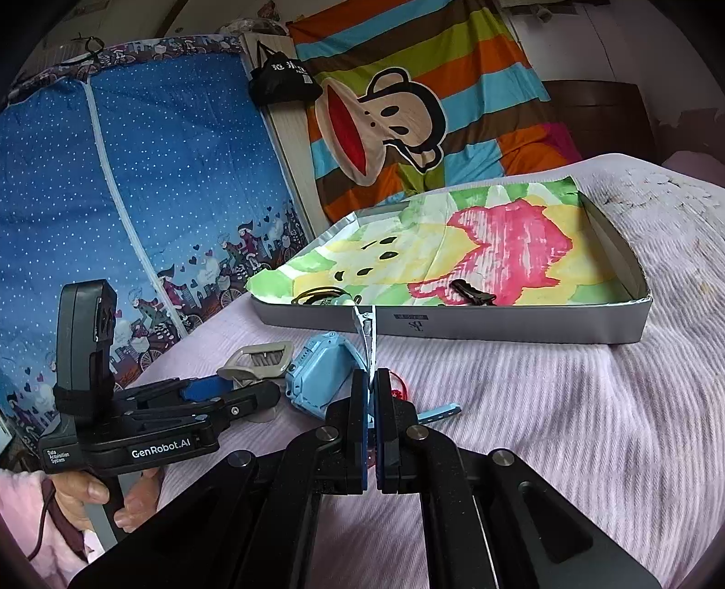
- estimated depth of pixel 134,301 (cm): 63
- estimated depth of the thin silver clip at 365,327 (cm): 14
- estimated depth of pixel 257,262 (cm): 102
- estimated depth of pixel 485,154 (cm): 104
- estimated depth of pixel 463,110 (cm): 110
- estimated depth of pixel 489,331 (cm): 16
